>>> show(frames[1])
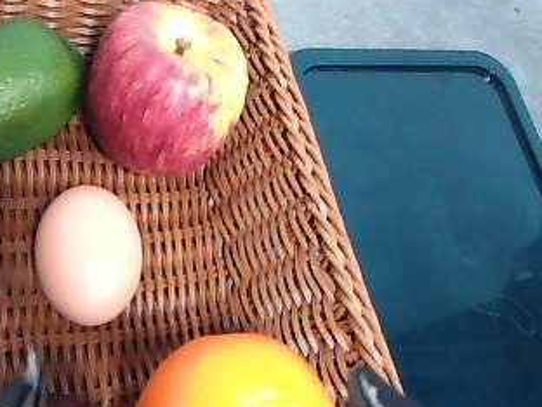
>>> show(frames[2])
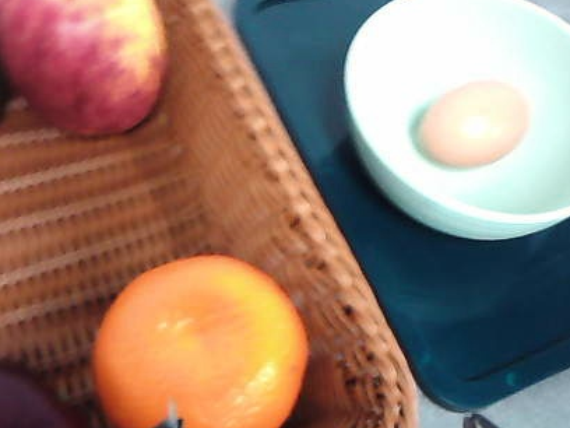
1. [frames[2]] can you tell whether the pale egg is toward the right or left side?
Right.
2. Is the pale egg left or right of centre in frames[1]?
Left.
